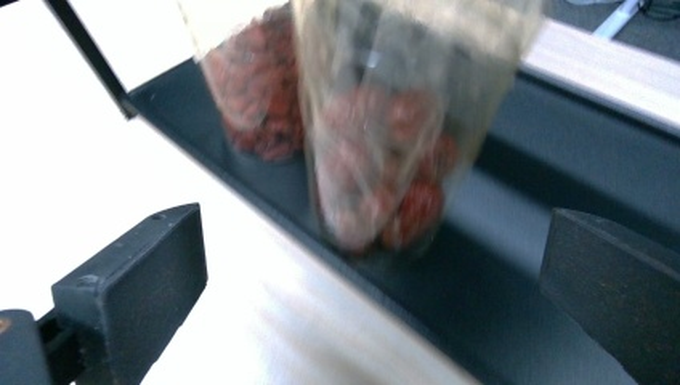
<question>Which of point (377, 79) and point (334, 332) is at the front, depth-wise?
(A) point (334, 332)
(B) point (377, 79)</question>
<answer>(B) point (377, 79)</answer>
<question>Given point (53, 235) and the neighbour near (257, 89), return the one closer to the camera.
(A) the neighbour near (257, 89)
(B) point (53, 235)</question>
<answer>(A) the neighbour near (257, 89)</answer>
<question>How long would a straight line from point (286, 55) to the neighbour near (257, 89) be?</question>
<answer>2.1 cm</answer>
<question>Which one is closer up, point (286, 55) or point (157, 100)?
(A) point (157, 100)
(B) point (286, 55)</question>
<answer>(B) point (286, 55)</answer>
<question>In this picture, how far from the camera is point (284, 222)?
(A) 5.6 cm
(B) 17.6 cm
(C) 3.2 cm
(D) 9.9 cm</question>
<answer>(B) 17.6 cm</answer>
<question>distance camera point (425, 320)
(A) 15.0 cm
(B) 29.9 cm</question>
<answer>(A) 15.0 cm</answer>
